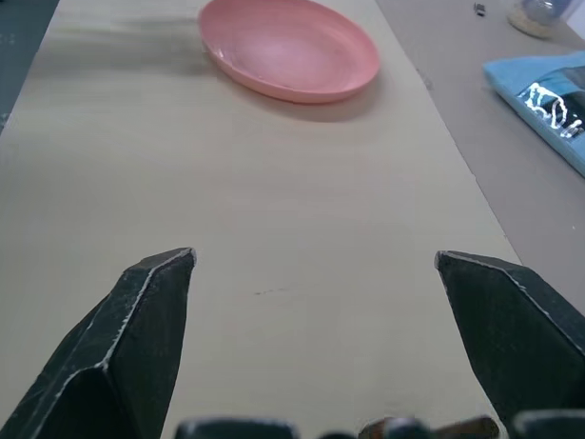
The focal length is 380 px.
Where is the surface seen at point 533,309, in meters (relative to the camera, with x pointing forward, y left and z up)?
(0.067, -0.043, -0.016)

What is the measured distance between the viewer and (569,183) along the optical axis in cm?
40.0

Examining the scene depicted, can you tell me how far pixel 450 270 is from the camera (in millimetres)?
97

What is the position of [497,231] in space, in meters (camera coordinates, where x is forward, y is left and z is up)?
(0.327, -0.178, -0.011)

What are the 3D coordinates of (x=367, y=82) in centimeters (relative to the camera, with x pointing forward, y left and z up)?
(39.0, -7.8, 14.2)

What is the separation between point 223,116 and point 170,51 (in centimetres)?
10.3

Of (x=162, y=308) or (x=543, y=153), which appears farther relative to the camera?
(x=543, y=153)

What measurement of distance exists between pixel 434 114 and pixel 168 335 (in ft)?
1.359

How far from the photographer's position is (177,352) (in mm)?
83

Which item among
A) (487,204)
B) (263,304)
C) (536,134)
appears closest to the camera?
(263,304)

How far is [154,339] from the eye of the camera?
0.230 ft

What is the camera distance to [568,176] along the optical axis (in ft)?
1.338

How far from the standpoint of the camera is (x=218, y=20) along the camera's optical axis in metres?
0.398

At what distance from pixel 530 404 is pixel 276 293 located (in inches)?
6.89

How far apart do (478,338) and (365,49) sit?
421 millimetres

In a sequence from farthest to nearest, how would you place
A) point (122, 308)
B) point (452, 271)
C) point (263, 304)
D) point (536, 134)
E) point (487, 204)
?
1. point (536, 134)
2. point (487, 204)
3. point (263, 304)
4. point (452, 271)
5. point (122, 308)

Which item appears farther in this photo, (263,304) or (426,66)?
(426,66)

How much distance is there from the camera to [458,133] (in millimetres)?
409

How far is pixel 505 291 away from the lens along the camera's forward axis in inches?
2.93

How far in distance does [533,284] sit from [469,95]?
46.5 cm

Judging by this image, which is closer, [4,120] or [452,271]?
[452,271]

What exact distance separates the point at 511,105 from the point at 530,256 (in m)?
0.205

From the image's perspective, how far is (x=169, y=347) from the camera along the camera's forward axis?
0.254ft
